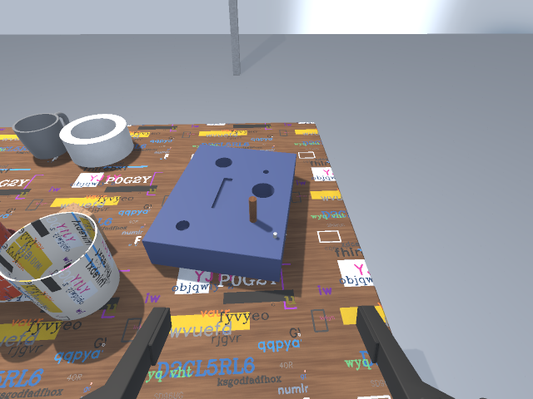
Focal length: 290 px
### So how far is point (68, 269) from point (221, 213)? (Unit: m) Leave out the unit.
0.17

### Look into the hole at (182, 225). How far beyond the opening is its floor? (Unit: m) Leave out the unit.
0.01

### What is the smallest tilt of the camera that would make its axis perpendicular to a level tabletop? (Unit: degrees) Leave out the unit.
47

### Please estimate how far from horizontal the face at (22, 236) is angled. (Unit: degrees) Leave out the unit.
89

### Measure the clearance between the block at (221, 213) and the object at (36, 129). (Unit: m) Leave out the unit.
0.27

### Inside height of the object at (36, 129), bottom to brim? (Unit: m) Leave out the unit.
0.06

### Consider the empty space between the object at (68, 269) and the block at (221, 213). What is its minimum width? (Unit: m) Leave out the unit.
0.04

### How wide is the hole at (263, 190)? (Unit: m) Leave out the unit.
0.03

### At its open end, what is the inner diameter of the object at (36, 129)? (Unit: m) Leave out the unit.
0.07

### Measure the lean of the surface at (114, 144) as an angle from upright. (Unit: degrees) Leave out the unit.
0

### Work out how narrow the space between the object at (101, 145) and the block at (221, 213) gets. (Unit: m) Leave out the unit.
0.15

